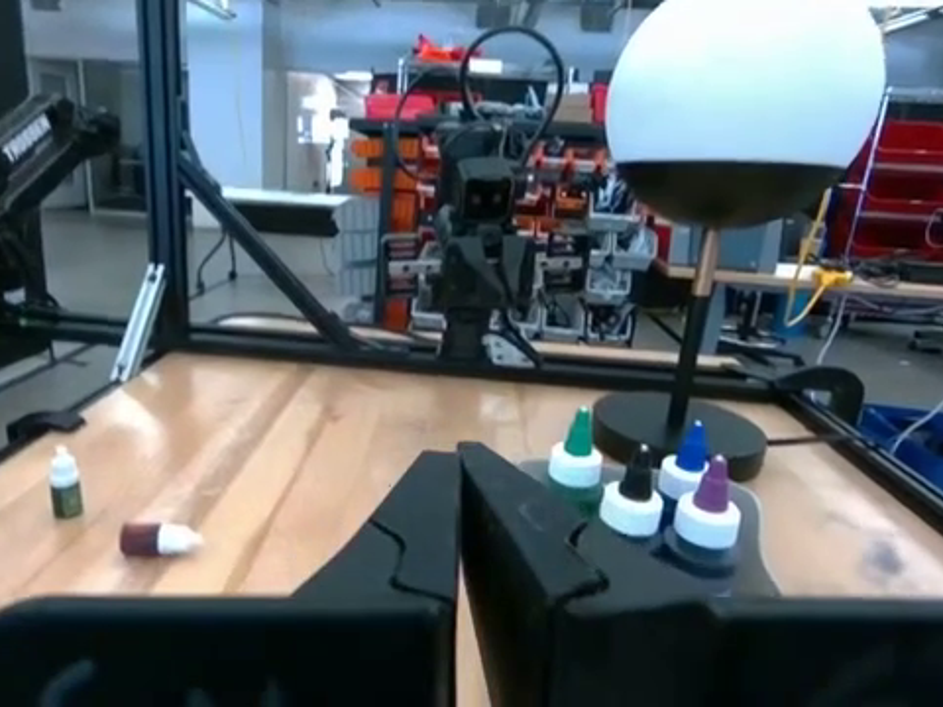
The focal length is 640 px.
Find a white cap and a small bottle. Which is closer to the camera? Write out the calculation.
White cap: pixel (633, 517), depth ≈ 29.9 cm
Small bottle: pixel (65, 474), depth ≈ 41.9 cm
Comparison: 29.9 < 41.9
Closer: white cap
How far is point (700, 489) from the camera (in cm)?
29.9
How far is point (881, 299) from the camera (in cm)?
200.4
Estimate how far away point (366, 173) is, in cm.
253.9
